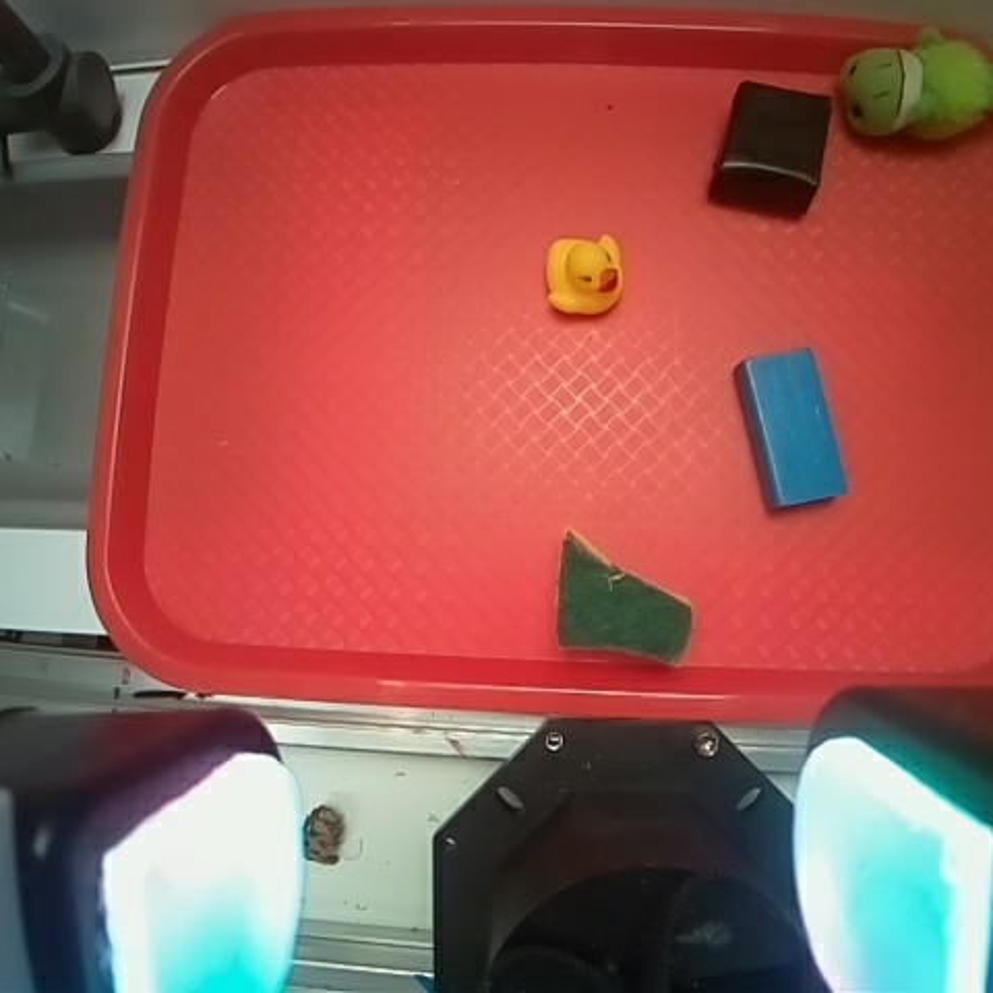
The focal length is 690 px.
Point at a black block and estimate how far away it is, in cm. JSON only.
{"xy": [770, 145], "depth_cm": 26.7}
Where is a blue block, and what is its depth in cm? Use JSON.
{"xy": [791, 429], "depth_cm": 26.5}
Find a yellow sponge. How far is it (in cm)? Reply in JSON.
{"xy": [621, 603], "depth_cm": 24.6}
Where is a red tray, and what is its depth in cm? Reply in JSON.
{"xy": [114, 518], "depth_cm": 27.5}
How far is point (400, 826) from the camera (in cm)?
27.7
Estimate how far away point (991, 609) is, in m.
0.266
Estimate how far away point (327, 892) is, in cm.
27.5
